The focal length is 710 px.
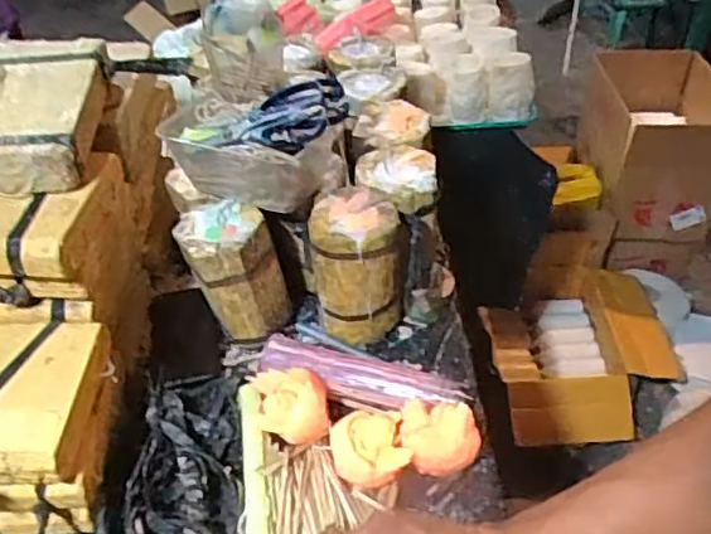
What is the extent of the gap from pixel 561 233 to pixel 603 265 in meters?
0.168

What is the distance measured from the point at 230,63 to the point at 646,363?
3.801 ft

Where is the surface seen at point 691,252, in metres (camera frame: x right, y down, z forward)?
(0.827, -0.036, 1.737)

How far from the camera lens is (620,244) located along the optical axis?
1670 mm

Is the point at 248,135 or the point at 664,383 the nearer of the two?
the point at 248,135

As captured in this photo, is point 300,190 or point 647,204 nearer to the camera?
point 300,190

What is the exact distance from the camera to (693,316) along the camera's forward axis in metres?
1.641

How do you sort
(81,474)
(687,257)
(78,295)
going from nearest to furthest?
1. (81,474)
2. (78,295)
3. (687,257)

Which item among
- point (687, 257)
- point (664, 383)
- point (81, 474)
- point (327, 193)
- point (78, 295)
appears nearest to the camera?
point (81, 474)

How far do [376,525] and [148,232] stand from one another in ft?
1.891

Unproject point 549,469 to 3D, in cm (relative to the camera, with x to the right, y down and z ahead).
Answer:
(39.0, 40.8, 142.4)

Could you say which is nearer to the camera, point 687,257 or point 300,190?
point 300,190

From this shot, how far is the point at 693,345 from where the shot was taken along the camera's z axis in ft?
5.165

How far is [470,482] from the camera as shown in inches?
25.80

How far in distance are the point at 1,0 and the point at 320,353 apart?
2.196 meters

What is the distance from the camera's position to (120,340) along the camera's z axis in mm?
744

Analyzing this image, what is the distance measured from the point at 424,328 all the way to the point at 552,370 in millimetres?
839

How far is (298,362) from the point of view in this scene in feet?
2.389

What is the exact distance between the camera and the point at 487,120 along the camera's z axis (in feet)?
3.766

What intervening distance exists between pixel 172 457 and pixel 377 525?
1.127 ft

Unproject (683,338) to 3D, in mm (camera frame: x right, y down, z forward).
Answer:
(742, 161, 1594)

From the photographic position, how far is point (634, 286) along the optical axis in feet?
5.528

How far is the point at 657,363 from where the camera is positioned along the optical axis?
1.532 m
